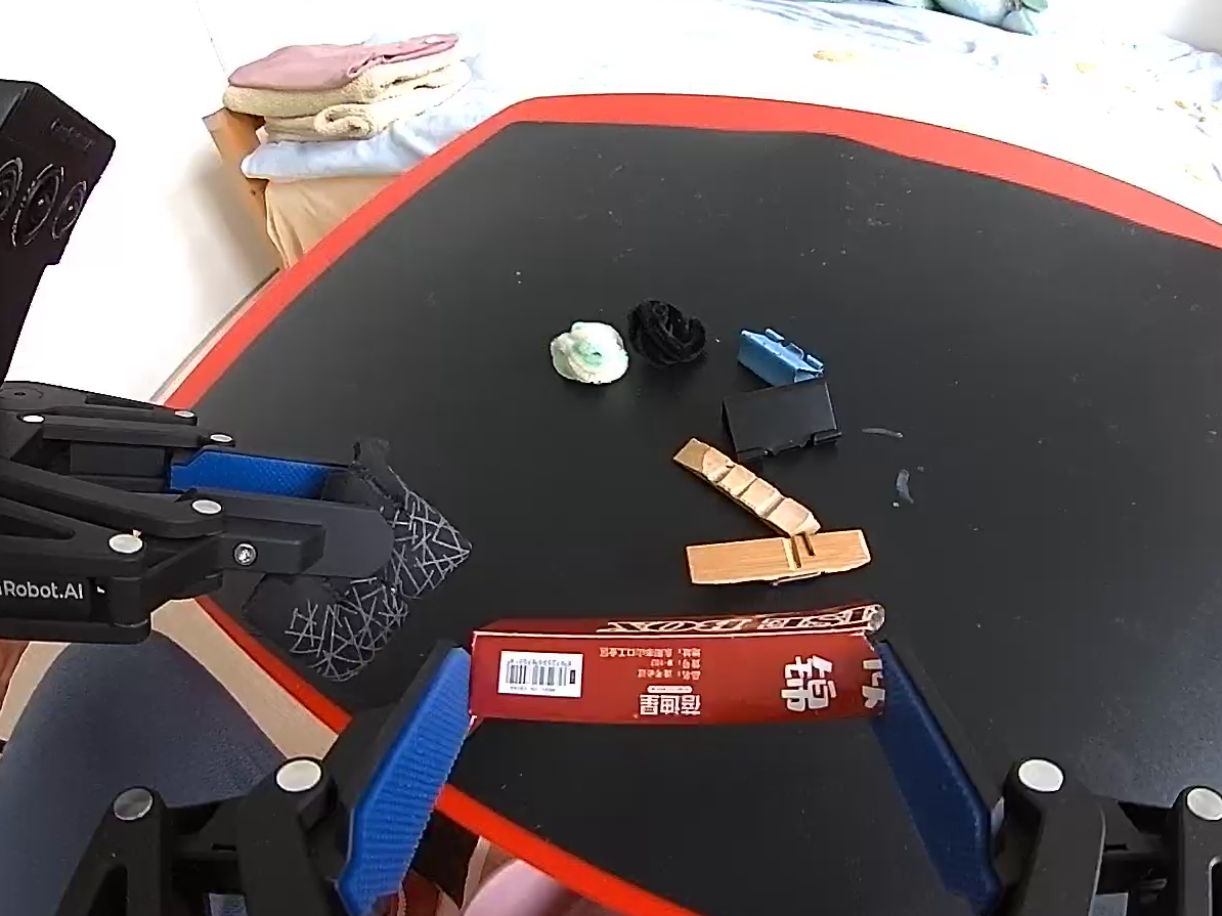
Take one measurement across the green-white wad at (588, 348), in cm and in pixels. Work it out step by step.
Physical size ≈ 2.7 cm
Edge pixels: (586, 384), (591, 322)
Size in pixels = √((591 − 586)² + (384 − 322)²) = 62 px
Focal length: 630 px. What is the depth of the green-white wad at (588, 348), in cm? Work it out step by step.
Depth = focal length × physical size / size in pixels = 630 × 2.7 / 62 = 27.4 cm
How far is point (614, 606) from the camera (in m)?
0.21
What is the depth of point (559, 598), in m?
0.21
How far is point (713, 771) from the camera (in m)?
0.17
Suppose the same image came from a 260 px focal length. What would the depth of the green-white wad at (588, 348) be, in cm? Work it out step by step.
Depth = focal length × physical size / size in pixels = 260 × 2.7 / 62 = 11.3 cm
